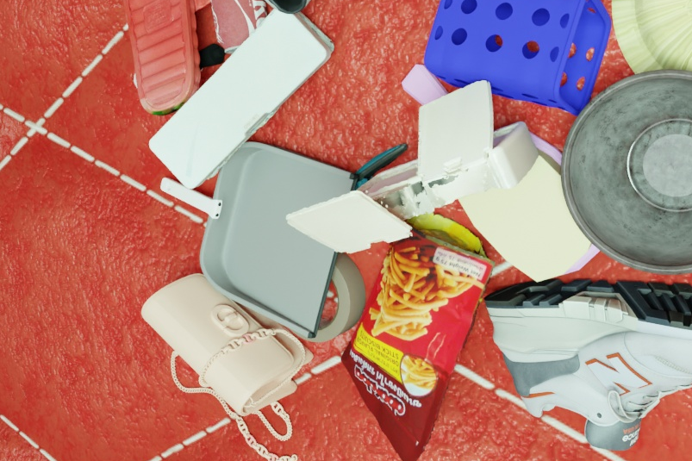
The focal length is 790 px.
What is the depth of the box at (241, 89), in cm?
76.0
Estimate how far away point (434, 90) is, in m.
0.653
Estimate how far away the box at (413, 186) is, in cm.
57.9
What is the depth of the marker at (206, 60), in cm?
86.1
